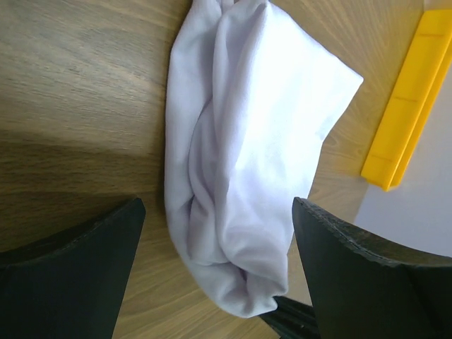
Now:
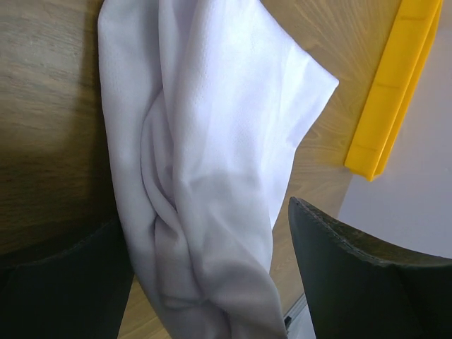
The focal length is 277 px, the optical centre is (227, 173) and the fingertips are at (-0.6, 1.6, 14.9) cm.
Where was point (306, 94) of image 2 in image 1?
[333, 92]
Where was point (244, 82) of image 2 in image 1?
[280, 90]
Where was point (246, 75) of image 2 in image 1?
[282, 84]
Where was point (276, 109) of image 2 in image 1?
[306, 108]
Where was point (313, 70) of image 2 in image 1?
[339, 71]
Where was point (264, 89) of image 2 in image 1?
[296, 92]
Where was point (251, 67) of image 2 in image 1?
[286, 77]
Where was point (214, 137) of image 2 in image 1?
[250, 138]
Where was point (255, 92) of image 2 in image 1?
[288, 96]
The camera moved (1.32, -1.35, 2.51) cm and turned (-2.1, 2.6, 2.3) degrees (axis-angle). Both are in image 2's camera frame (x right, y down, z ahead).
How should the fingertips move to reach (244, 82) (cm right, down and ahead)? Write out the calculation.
Match in image 1: (280, 90)
Lens distortion: small
Corrected for the turn = (280, 90) rotated by (2.1, -2.6, -2.3) degrees = (264, 78)
Parallax in x = 264 - 244 = 20 px
Pixels from centre = 264 - 227 = 37 px
Depth = (focal length · move right - pixels from centre · move ahead) / parallax = (277 · 1.32 - 37 · 2.51) / 20 = (365.64 - 92.87) / 20 = 272.77 / 20 = 13.6 cm
Right of the camera = (x - centre x) · depth / focal length = (244 - 227) · 13.6 / 277 = 0.8 cm
Down from the camera = (y - centre y) · depth / focal length = (82 - 173) · 13.6 / 277 = -4.5 cm
Offset = (right, down, depth) - fingertips = (0.8, -4.5, 13.6) - (-0.6, 1.6, 14.9) = (1.4, -6.1, -1.3) cm
Would the fingertips close on that exact spot? no
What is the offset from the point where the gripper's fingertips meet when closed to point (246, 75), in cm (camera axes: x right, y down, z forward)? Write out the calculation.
Match in image 1: (282, 84)
Lens distortion: small
Corrected for the turn = (282, 84) rotated by (2.1, -2.6, -2.3) degrees = (266, 71)
Parallax in x = 266 - 246 = 20 px
Pixels from centre = 266 - 227 = 39 px
Depth = (focal length · move right - pixels from centre · move ahead) / parallax = (277 · 1.32 - 39 · 2.51) / 20 = (365.64 - 97.89) / 20 = 267.75 / 20 = 13.4 cm
Right of the camera = (x - centre x) · depth / focal length = (246 - 227) · 13.4 / 277 = 0.9 cm
Down from the camera = (y - centre y) · depth / focal length = (75 - 173) · 13.4 / 277 = -4.7 cm
Offset = (right, down, depth) - fingertips = (0.9, -4.7, 13.4) - (-0.6, 1.6, 14.9) = (1.5, -6.3, -1.5) cm
Would the fingertips close on that exact spot? no
